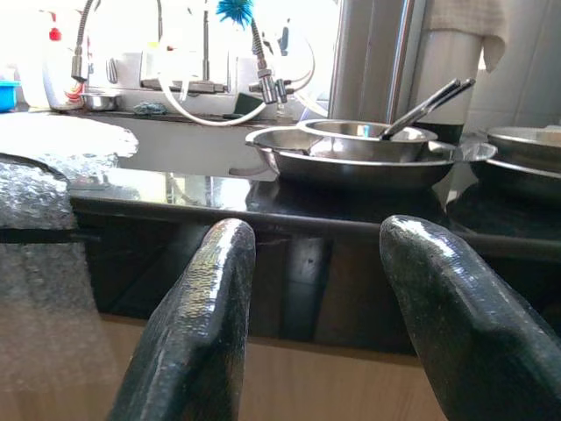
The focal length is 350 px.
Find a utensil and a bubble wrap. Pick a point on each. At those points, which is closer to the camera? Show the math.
Utensil: at (96, 101), depth ≈ 74.8 cm
Bubble wrap: at (79, 146), depth ≈ 26.6 cm
Compare the depths: 26.6 < 74.8
Answer: bubble wrap
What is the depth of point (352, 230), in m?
0.226
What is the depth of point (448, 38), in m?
0.536
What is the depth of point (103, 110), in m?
0.761
